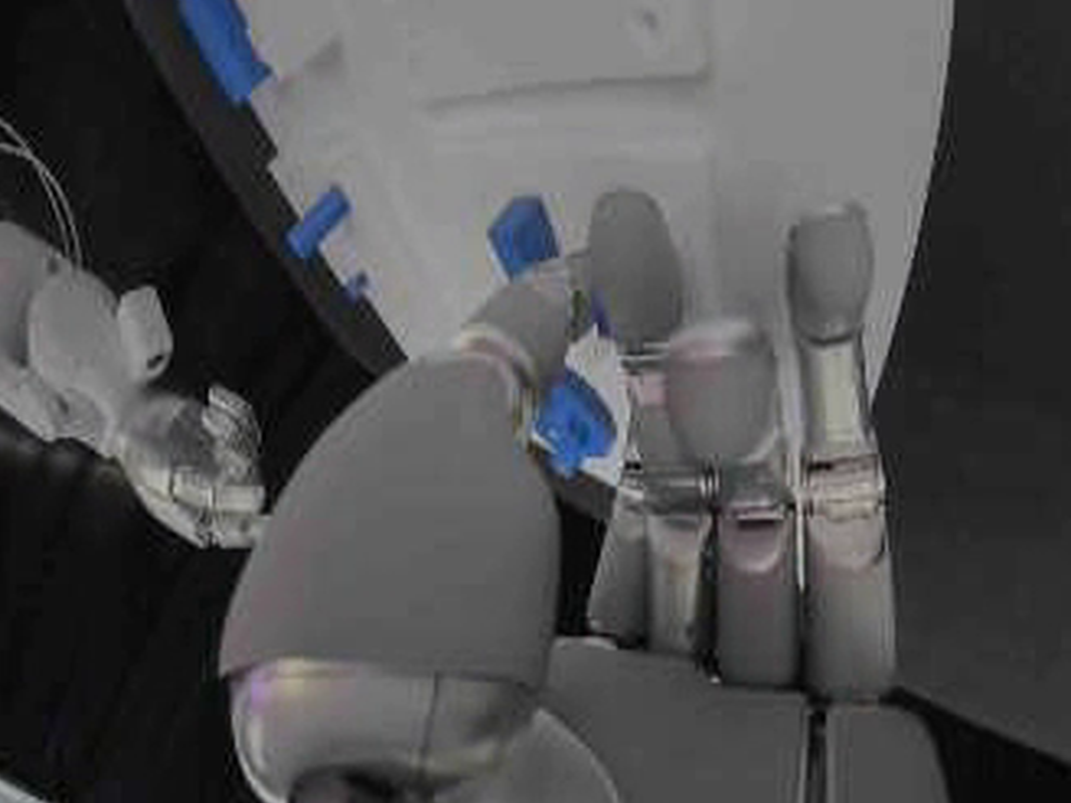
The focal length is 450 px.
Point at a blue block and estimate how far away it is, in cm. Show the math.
Position in the image: (524, 233)
Endpoints: (491, 247), (548, 221)
Size in the image = sqrt((548 - 491)^2 + (247 - 221)^2) = 63 px
True size: about 2.0 cm
Depth = focal length * true size / size in the image = 450 * 2.0 / 63 = 14.3 cm
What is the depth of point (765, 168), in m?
0.108
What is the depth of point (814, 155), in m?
0.098
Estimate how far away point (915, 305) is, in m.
0.107
